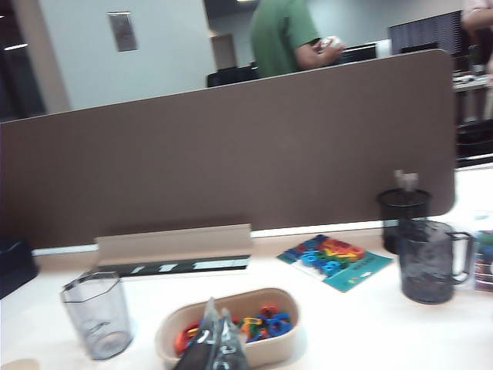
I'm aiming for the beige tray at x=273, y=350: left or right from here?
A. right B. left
A
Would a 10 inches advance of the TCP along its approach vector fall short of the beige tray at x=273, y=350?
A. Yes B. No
B
